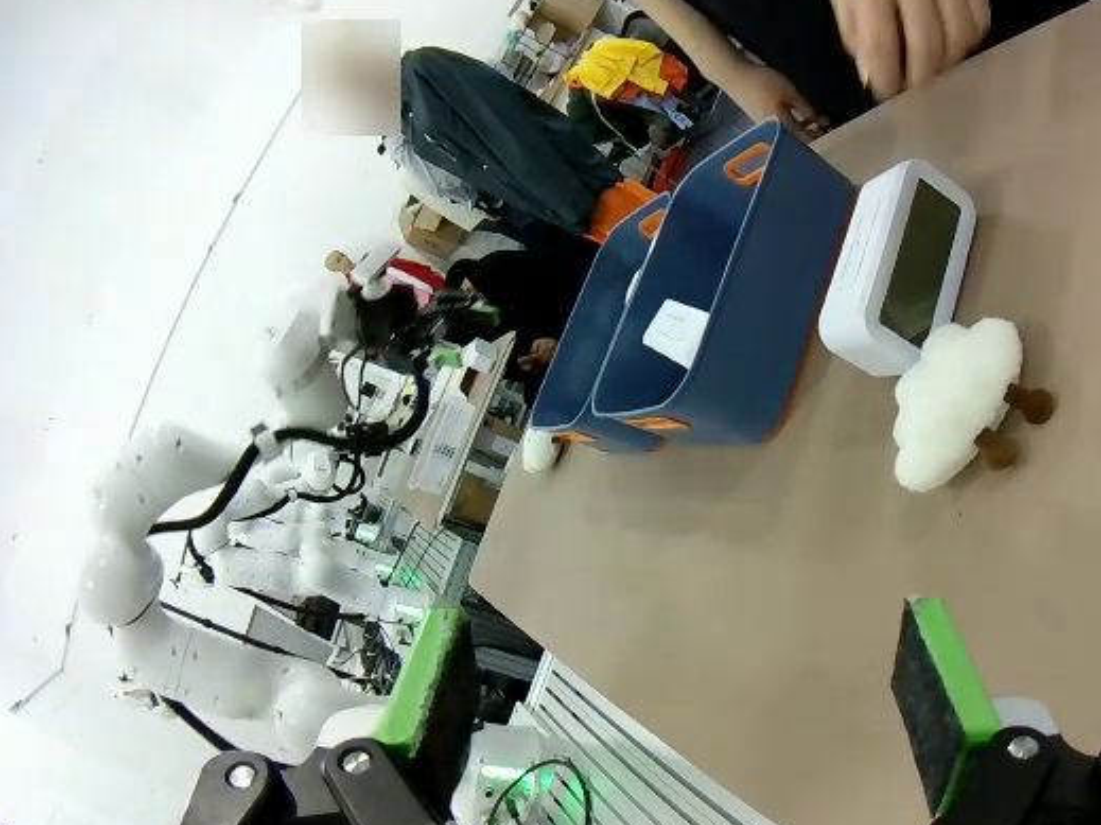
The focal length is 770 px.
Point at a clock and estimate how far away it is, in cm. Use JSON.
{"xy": [906, 244], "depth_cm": 45.6}
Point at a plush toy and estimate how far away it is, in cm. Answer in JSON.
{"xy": [953, 395], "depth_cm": 40.0}
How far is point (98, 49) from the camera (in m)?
3.727
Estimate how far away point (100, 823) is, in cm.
250.3
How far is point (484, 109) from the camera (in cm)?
180.3
